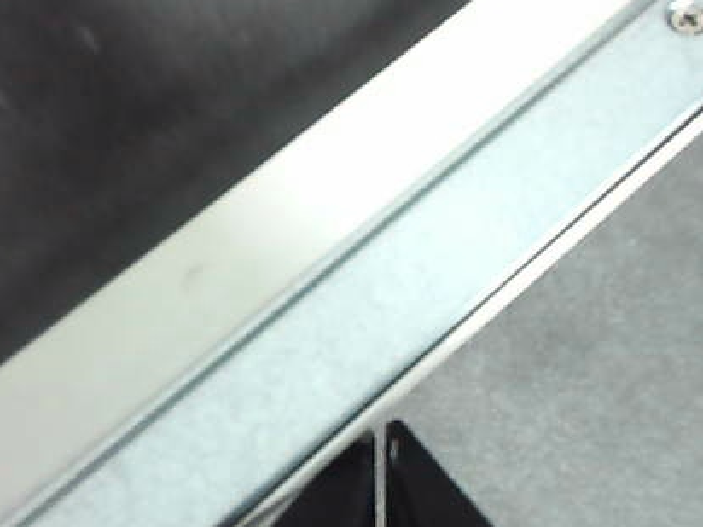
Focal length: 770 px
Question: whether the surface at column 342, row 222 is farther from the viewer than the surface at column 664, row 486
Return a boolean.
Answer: False

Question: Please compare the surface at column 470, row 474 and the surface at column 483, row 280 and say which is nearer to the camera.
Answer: The surface at column 483, row 280.

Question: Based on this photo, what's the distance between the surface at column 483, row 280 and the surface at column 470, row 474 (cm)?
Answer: 10.1cm.

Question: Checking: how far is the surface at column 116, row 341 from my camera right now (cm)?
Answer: 12.1cm.

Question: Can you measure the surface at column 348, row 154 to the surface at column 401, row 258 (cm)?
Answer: 2.3cm.

